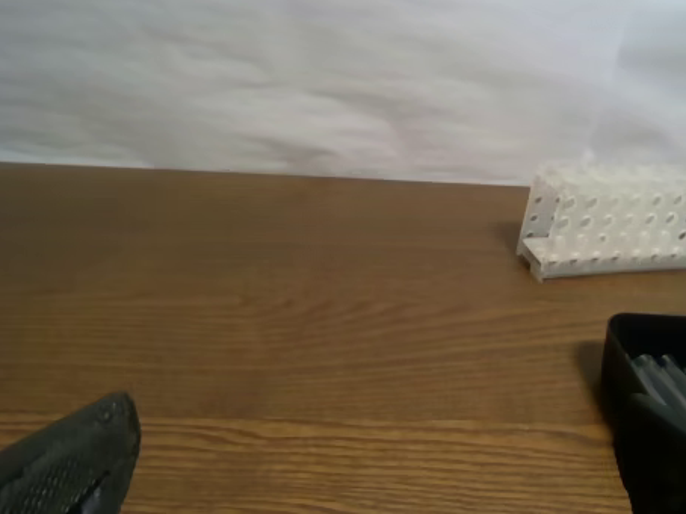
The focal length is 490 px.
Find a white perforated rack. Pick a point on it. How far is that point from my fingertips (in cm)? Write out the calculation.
Where the fingertips would meet: pixel (375, 424), depth ≈ 9.7 cm
White perforated rack: pixel (617, 218), depth ≈ 44.1 cm
Forward = object depth - fingertip depth = 44.1 - 9.7 = 34.4 cm
Right of the fingertips ≈ 21.9 cm
Down from the fingertips ≈ -5.9 cm
Straight-line distance = √(forward² + right² + down²) = √(34.4² + 21.9² + (-5.9)²) = 41.2 cm
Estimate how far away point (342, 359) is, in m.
0.357
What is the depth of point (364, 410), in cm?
31.9
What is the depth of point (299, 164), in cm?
62.8
